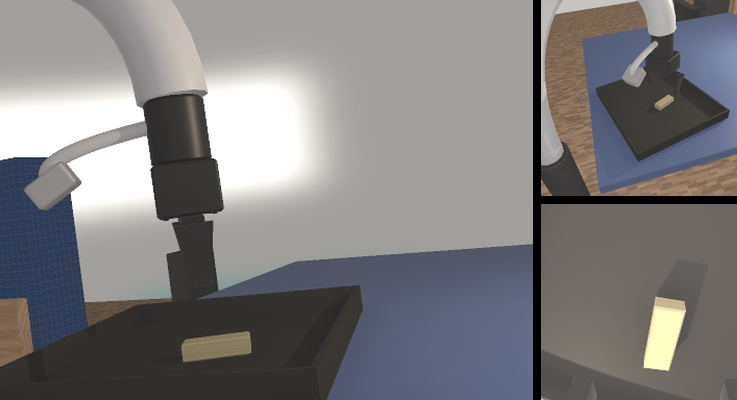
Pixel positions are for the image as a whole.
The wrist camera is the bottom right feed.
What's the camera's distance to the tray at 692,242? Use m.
0.159 metres
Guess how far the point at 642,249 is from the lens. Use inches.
6.5 inches
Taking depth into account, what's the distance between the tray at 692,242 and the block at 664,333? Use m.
0.070 metres
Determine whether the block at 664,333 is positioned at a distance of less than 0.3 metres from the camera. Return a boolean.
true
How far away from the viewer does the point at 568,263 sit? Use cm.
17.3 centimetres
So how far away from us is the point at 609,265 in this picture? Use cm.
17.2 centimetres
